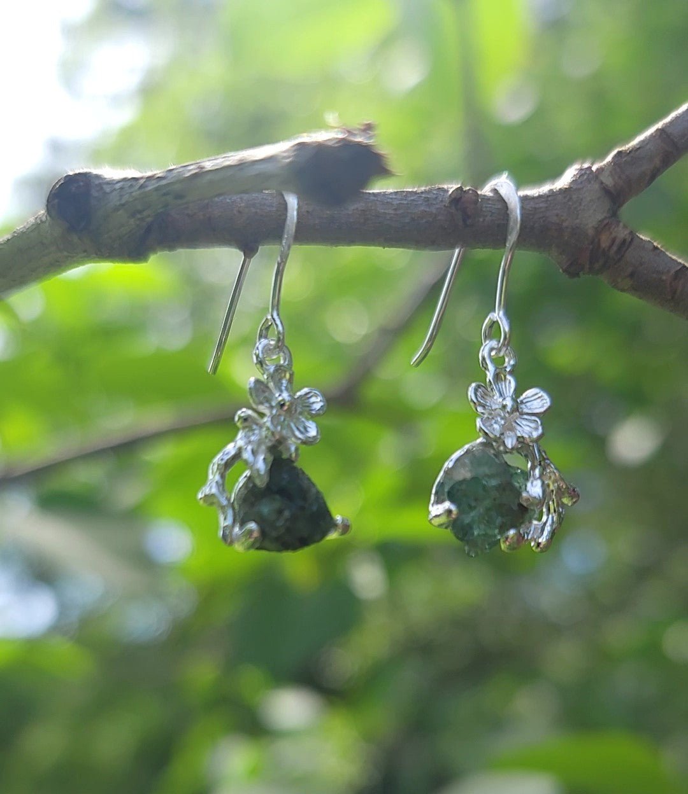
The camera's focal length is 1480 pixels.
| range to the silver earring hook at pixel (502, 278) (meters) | 0.143 |
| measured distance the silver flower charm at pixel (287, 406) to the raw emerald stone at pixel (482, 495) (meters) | 0.020 |
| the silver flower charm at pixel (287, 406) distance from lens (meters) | 0.141 |
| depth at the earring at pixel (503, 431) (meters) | 0.141 |
